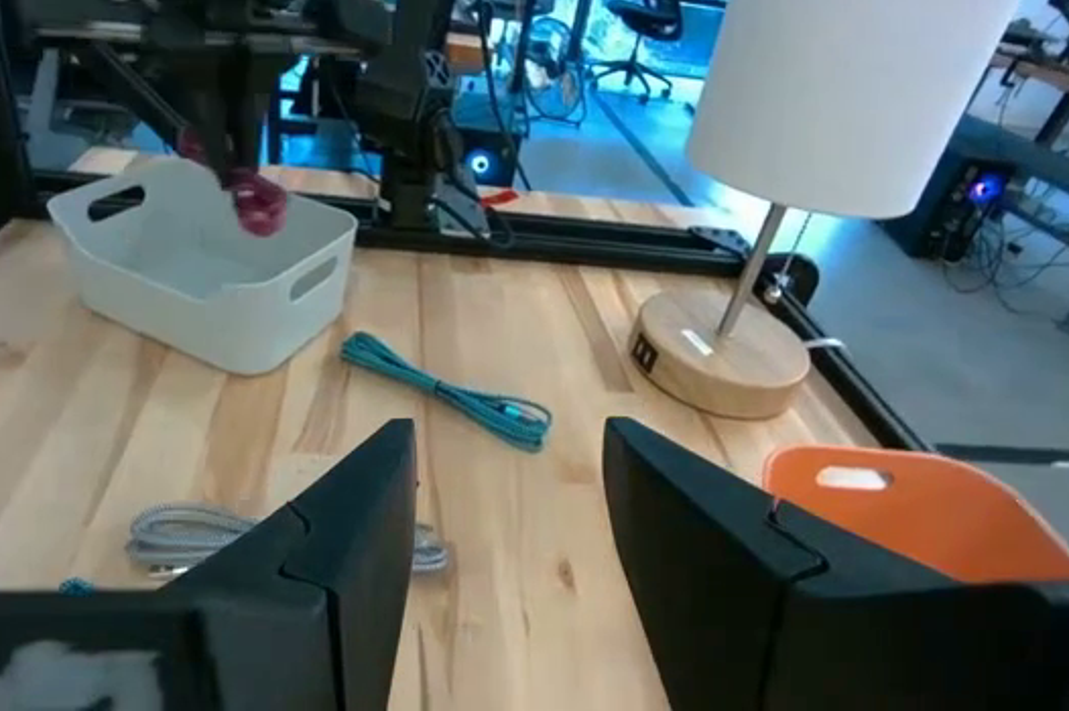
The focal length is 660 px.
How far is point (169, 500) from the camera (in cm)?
37.2
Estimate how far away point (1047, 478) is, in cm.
191.2
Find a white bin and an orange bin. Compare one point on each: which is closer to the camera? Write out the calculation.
White bin: pixel (228, 293), depth ≈ 42.4 cm
Orange bin: pixel (909, 498), depth ≈ 36.5 cm
Depths: 36.5 < 42.4
Closer to the camera: orange bin
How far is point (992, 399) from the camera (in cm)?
222.4
